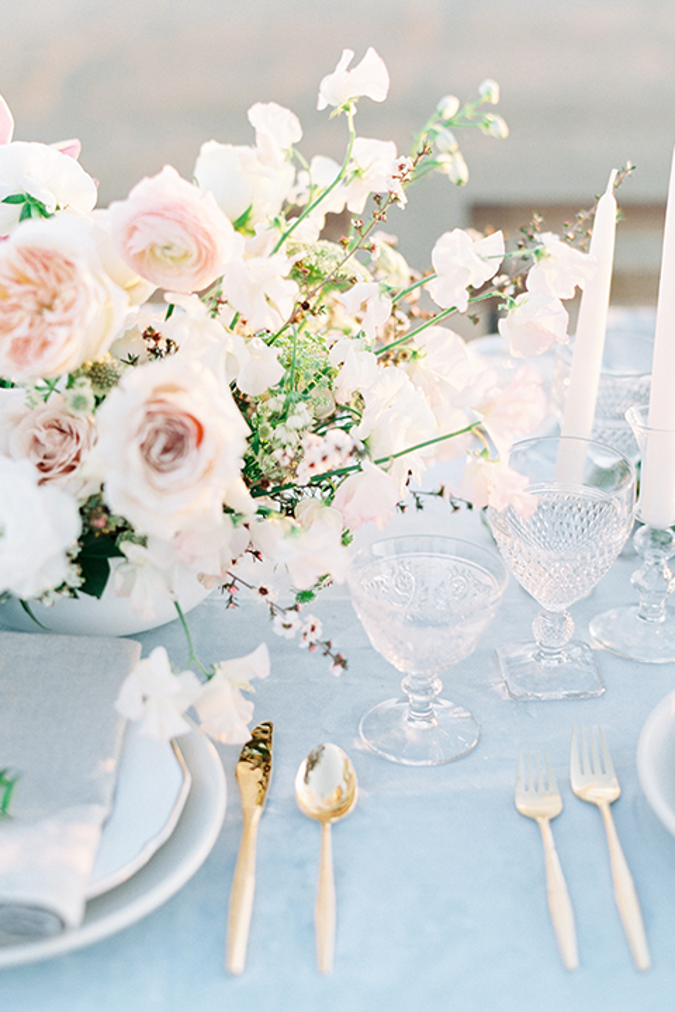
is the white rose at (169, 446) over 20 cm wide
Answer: Nope
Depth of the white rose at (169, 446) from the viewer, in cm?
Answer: 77.8
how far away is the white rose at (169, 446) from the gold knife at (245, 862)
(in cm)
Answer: 24.5
